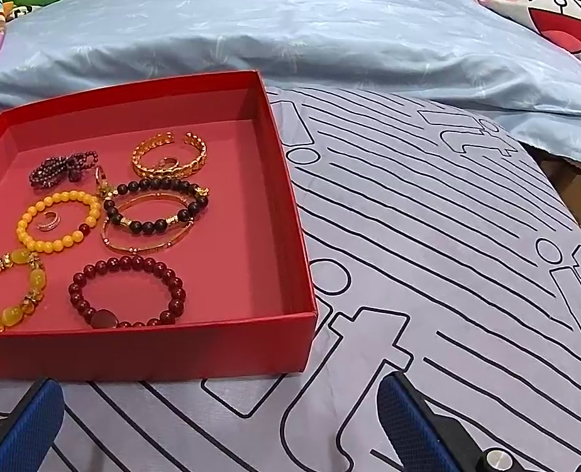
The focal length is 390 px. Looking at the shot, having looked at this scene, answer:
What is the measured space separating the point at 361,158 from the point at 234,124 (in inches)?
4.39

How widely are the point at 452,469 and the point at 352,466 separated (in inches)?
3.69

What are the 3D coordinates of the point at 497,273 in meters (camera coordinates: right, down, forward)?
(0.133, 0.020, 0.224)

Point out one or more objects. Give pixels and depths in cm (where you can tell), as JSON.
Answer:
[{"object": "dark beaded strand", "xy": [61, 166]}, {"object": "gold bangle", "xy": [152, 214]}, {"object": "gold cuff", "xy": [169, 151], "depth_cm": 29.6}, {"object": "red tray", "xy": [118, 352], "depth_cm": 13.9}]

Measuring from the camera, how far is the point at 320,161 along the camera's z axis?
29.2 centimetres

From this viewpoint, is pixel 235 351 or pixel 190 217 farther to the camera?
pixel 190 217

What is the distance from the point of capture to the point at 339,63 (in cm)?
44.3

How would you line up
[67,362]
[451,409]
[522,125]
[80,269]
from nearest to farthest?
[67,362] → [451,409] → [80,269] → [522,125]

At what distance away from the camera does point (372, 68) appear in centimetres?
44.7

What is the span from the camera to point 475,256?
0.233m

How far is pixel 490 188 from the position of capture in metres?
0.286

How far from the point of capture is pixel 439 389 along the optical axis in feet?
0.561

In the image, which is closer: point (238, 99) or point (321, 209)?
point (321, 209)

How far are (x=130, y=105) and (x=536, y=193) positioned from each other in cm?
35.7

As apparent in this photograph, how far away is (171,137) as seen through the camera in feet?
0.987

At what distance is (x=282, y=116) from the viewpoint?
341mm

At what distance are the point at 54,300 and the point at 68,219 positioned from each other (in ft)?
0.231

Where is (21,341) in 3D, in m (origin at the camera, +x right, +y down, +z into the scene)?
(-0.106, 0.041, 0.124)
